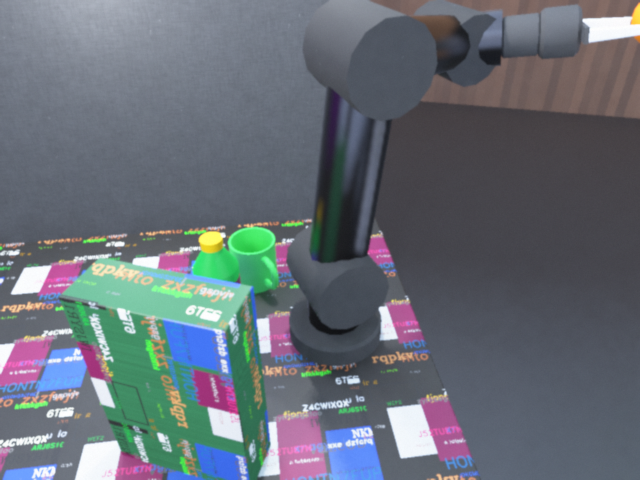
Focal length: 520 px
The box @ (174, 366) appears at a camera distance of 46.9 centimeters.
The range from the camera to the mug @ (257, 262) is 79.7 centimeters.
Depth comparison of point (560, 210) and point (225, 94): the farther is point (560, 210).
